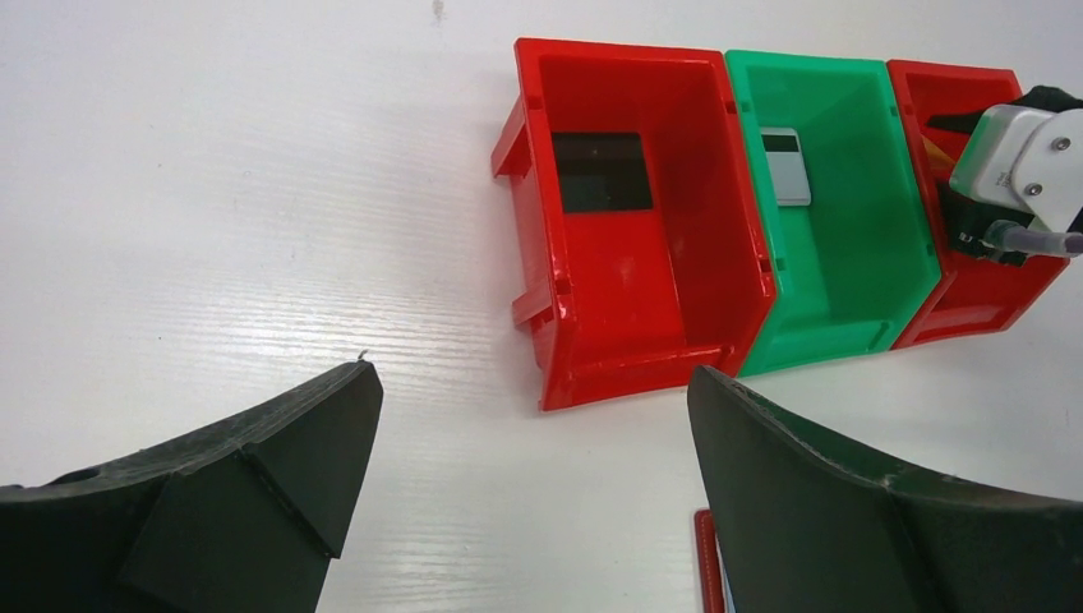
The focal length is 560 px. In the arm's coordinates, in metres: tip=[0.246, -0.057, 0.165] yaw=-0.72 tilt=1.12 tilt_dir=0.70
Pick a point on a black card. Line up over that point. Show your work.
Black card: pixel (603, 173)
Going straight down, the gripper lands at: (454, 400)
Offset right in the picture: about 0.088 m
Offset up in the picture: about 0.145 m
Picture right, in the arm's axes = (cos(yaw), sin(yaw)) = (cos(-0.72), sin(-0.72)) = (0.752, -0.659)
Picture up, in the arm's axes = (-sin(yaw), cos(yaw)) = (0.659, 0.752)
Move = offset right * picture right + offset up * picture up = 0.088 * (0.752, -0.659) + 0.145 * (0.659, 0.752) = (0.162, 0.051) m
Target = tip + move = (0.246, -0.057) + (0.162, 0.051) = (0.408, -0.006) m
Length of the move = sqrt(0.162^2 + 0.051^2) = 0.170 m
Already lined up (within 0.02 m)? 0.170 >= 0.02, so no
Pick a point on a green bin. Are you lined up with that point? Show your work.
Green bin: pixel (849, 275)
Going straight down, the gripper lands at: (454, 400)
Offset right in the picture: about 0.257 m
Offset up in the picture: about 0.088 m
Picture right, in the arm's axes = (cos(yaw), sin(yaw)) = (cos(-0.72), sin(-0.72)) = (0.752, -0.659)
Picture up, in the arm's axes = (-sin(yaw), cos(yaw)) = (0.659, 0.752)
Move = offset right * picture right + offset up * picture up = 0.257 * (0.752, -0.659) + 0.088 * (0.659, 0.752) = (0.251, -0.103) m
Target = tip + move = (0.246, -0.057) + (0.251, -0.103) = (0.497, -0.160) m
Length of the move = sqrt(0.251^2 + (-0.103)^2) = 0.271 m
Lined up (within 0.02 m)? 0.271 >= 0.02, so no
